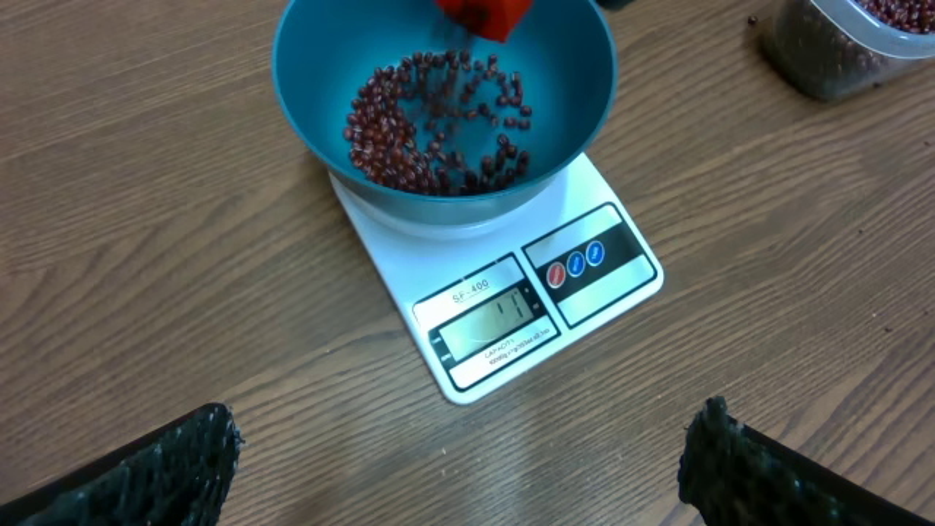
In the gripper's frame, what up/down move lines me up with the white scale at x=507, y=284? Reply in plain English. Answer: It's 5.9cm down in the gripper's frame.
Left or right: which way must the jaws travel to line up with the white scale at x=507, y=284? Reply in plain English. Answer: right
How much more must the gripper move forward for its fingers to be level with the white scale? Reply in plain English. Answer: It's 17.1cm.
